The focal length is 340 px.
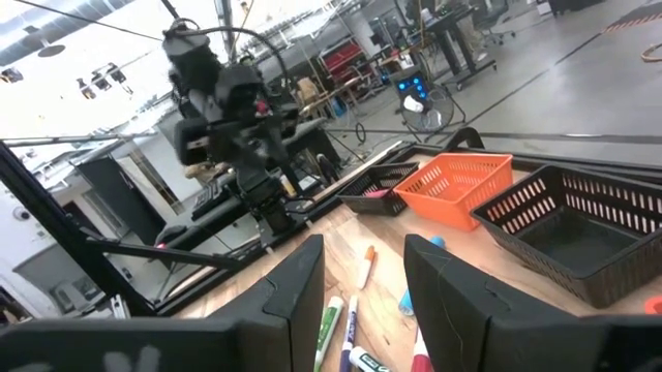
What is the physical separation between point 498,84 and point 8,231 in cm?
520.6

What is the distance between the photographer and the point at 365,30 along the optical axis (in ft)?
12.697

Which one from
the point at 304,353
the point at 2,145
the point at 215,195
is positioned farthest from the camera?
the point at 215,195

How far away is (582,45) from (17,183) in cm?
455.2

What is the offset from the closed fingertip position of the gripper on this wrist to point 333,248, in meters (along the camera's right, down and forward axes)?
(-0.009, 0.092, 0.495)

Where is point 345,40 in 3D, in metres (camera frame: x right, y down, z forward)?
(0.156, -1.689, 3.855)

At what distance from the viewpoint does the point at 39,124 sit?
3.435 metres

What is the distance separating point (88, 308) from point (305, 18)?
355.8 centimetres

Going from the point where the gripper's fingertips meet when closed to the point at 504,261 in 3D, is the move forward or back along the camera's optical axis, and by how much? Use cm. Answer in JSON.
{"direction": "forward", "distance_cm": 25.0}

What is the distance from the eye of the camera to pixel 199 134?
44.0 cm

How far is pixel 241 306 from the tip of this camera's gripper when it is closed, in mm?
55

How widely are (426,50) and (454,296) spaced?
173.12 inches

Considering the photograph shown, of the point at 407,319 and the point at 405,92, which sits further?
the point at 405,92

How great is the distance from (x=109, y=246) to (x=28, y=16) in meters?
4.043

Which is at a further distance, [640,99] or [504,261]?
[640,99]

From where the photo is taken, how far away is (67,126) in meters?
3.527

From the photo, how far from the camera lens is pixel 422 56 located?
3959mm

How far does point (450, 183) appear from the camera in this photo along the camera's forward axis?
0.560 metres

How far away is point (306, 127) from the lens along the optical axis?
1.283 m

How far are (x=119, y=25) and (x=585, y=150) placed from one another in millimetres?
4353

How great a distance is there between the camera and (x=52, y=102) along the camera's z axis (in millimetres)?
3449

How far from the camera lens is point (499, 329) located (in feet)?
0.183

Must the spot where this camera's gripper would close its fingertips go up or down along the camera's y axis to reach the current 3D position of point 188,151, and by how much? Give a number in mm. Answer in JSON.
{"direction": "up", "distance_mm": 66}

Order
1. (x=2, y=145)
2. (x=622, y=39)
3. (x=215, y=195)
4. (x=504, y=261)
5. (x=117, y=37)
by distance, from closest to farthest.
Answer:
(x=504, y=261), (x=2, y=145), (x=215, y=195), (x=622, y=39), (x=117, y=37)

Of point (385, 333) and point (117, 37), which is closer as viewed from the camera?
point (385, 333)

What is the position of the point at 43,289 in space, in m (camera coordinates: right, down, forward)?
(-2.427, 0.865, 2.788)

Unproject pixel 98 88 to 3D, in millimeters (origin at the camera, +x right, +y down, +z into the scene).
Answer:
(-2509, -1061, 3561)
